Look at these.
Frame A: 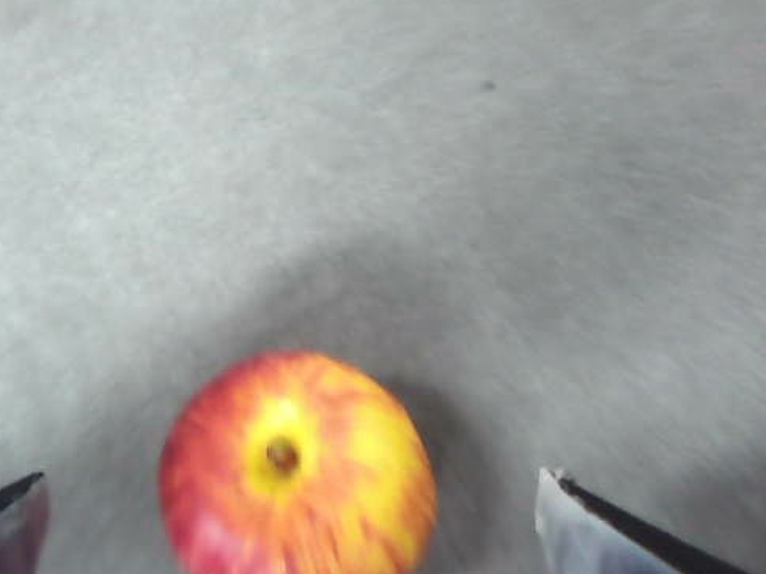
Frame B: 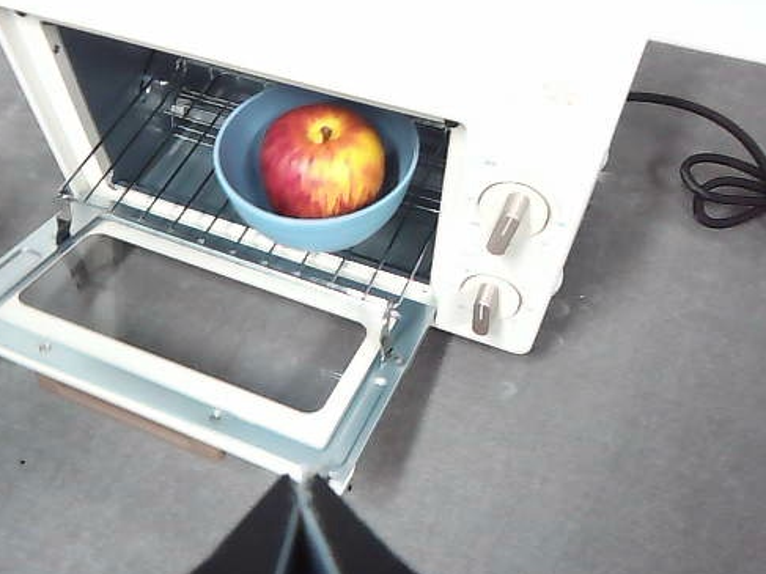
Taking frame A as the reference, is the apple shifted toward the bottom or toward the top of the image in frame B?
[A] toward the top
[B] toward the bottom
[A]
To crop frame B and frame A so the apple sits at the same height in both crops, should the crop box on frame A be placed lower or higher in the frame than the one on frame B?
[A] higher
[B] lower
[B]
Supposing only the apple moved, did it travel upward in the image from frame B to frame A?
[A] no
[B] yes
[A]
